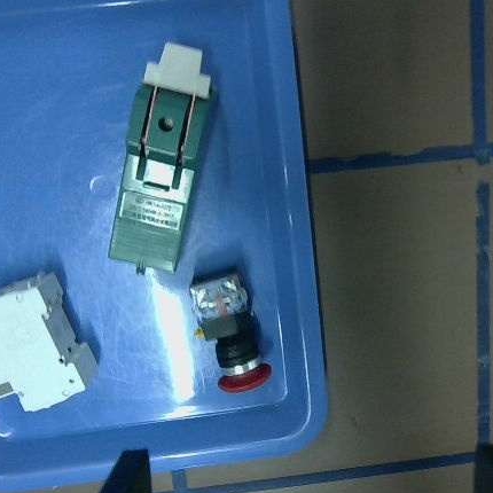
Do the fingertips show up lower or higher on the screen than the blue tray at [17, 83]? Lower.
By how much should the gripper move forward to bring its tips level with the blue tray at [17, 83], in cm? 17.6 cm.
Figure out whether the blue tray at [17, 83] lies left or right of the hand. Left.
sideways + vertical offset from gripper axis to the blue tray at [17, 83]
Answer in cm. 16.3 cm to the left and 15.2 cm up.
